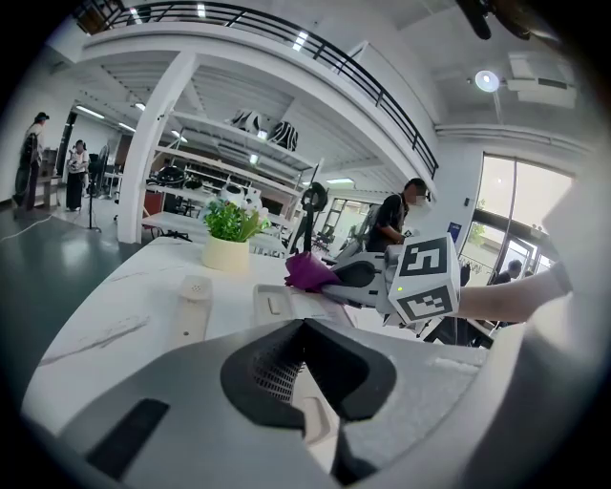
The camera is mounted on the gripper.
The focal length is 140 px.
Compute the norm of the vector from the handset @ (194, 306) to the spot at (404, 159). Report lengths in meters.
3.176 m

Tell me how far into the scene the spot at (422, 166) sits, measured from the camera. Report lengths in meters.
2.210 m

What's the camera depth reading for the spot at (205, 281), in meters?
0.208 m

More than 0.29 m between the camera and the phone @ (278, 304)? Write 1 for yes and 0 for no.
0

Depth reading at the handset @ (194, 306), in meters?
0.167 m

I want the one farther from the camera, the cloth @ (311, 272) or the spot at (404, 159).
the spot at (404, 159)

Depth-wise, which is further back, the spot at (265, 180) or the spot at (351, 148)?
the spot at (351, 148)

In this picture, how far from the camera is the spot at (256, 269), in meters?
0.402 m

